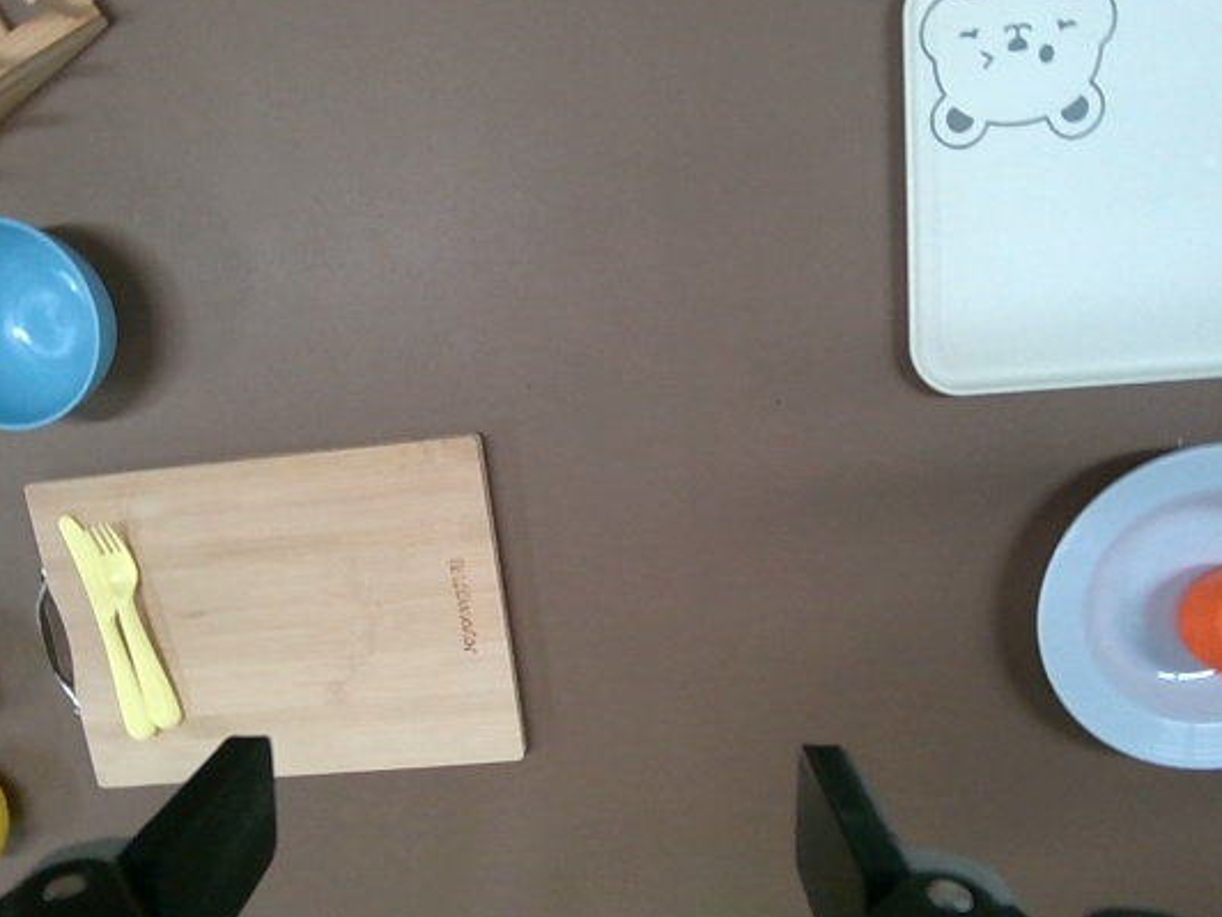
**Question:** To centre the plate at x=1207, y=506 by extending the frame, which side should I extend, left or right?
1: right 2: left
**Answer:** 1

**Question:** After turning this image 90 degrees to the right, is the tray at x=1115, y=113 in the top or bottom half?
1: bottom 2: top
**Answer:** 1

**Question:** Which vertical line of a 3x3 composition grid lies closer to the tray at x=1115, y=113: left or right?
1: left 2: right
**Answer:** 2

